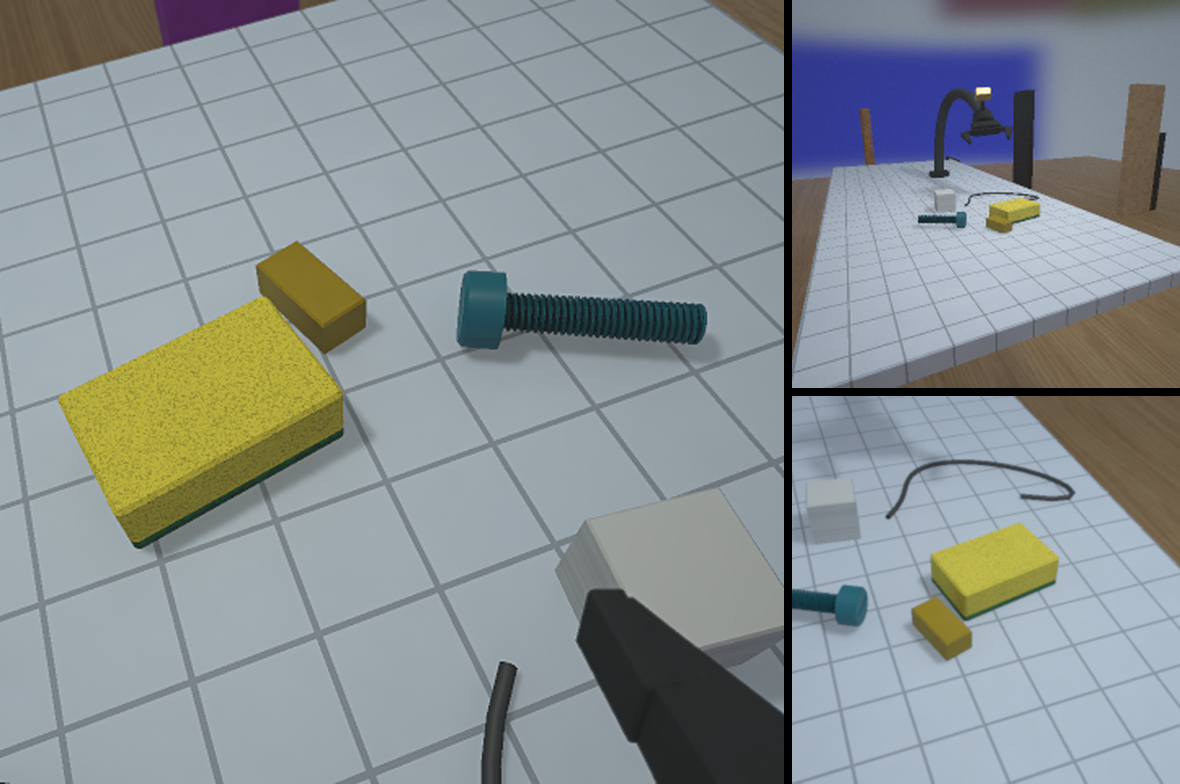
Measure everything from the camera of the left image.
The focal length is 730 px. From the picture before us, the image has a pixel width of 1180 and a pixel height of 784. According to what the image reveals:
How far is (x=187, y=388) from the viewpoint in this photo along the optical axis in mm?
317

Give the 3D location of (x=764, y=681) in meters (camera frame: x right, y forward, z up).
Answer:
(0.136, 0.297, -0.108)

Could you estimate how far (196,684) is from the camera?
28.0 cm

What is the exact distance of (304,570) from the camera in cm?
30.9

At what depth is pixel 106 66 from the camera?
526mm

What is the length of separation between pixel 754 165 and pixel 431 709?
37.0cm

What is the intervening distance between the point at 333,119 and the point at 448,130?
0.249ft

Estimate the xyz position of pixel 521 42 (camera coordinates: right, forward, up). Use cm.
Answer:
(9.0, 54.4, 25.0)

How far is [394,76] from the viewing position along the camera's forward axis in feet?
1.71

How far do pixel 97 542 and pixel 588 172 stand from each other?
353 millimetres

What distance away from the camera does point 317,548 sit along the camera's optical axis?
31.6cm

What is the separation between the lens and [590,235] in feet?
1.42

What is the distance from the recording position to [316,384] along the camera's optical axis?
1.053ft

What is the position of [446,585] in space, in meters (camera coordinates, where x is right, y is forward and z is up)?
(0.021, 0.310, -0.080)

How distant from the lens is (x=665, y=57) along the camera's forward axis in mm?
533
